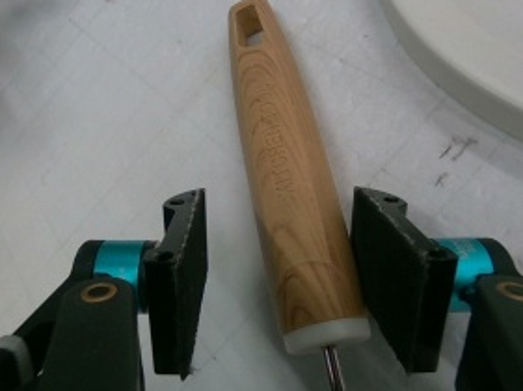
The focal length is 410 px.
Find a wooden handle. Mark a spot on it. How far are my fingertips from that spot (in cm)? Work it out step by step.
Where the fingertips would meet: at (269, 229), depth: about 11.2 cm
Wooden handle: at (308, 254), depth: about 10.2 cm
Forward = object depth - fingertip depth = 10.2 - 11.2 = -1.0 cm
Right of the fingertips: about 0.9 cm
Down from the fingertips: about 0.6 cm
Distance = sqrt(forward^2 + right^2 + down^2) = sqrt((-1.0)^2 + 0.9^2 + 0.6^2) = 1.5 cm
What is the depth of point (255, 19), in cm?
14.9
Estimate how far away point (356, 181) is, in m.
0.12
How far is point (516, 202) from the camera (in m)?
0.10
